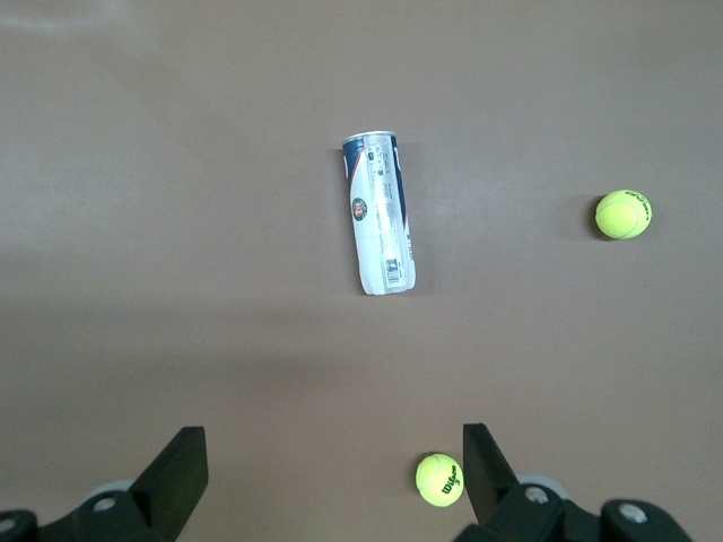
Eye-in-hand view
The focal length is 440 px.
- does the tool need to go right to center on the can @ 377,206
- Yes.
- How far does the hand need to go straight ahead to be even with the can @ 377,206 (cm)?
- Close to 41 cm.
